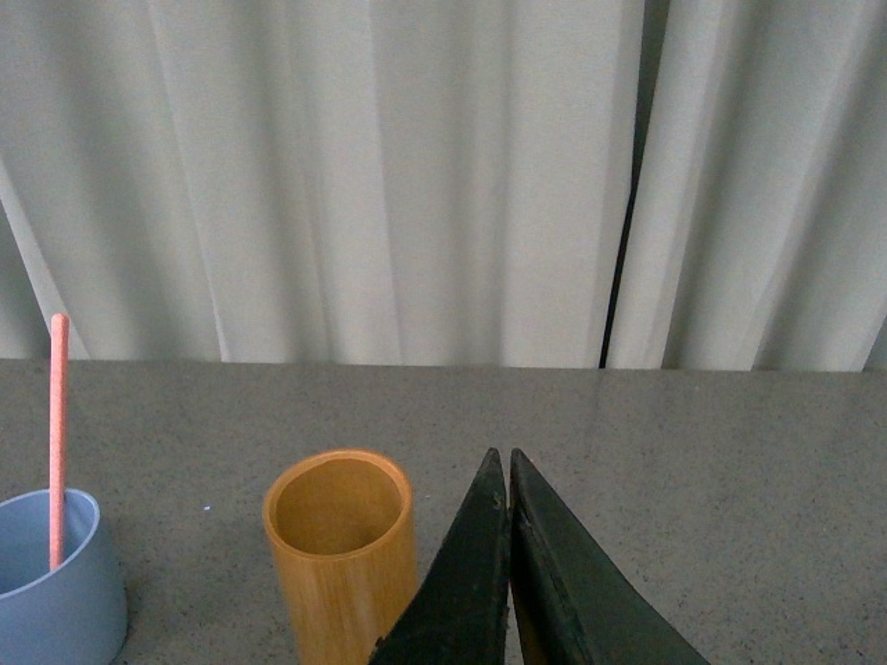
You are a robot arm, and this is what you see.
gripper translation to the cup at [337, 513]	left 74 mm; down 192 mm; forward 163 mm
fingertips to the pink chopstick along approach axis	199 mm
